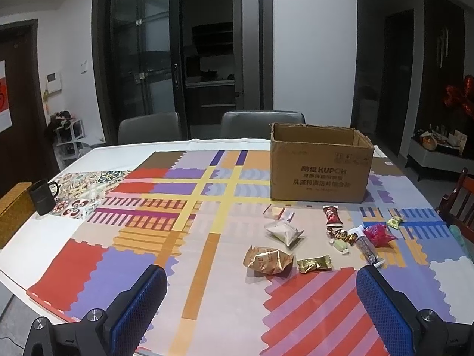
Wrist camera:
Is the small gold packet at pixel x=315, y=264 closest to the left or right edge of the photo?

Right

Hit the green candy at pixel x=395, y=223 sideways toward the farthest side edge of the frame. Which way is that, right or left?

Left

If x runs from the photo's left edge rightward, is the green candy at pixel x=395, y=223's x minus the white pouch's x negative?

No

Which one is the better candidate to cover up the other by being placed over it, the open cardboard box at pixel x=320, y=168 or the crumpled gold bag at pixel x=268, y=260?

The open cardboard box

